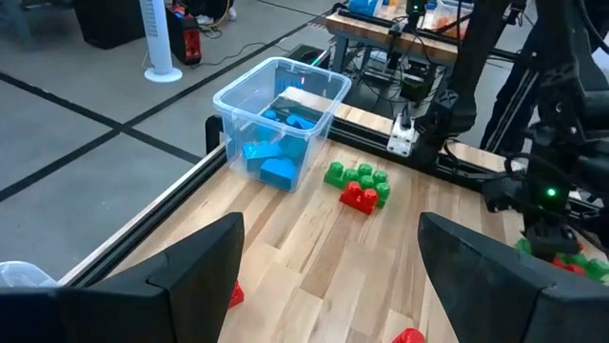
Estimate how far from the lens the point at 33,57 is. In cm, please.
Roughly 257.0 cm from the viewpoint.
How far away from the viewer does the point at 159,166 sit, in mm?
About 1811 mm from the camera.
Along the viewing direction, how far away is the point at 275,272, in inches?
17.6 in or so.
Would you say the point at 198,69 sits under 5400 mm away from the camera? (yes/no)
Yes.
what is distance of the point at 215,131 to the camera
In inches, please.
Approximately 26.0 in.
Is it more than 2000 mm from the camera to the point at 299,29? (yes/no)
Yes.
